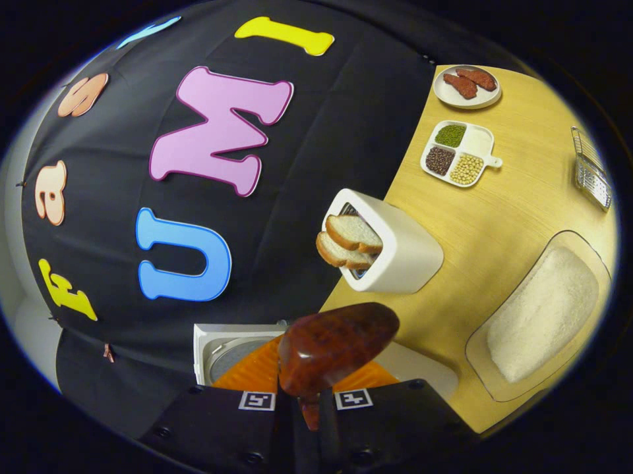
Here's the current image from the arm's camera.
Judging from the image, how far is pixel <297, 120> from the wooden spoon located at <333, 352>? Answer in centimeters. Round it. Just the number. 55
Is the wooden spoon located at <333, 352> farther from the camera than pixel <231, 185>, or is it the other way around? pixel <231, 185>
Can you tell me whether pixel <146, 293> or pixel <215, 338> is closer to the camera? pixel <215, 338>
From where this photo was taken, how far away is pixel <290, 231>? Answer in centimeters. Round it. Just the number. 58
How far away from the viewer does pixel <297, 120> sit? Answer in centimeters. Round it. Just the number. 46
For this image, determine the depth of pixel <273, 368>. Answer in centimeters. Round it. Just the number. 9
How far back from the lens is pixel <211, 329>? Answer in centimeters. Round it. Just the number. 27
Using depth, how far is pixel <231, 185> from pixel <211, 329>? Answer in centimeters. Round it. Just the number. 37
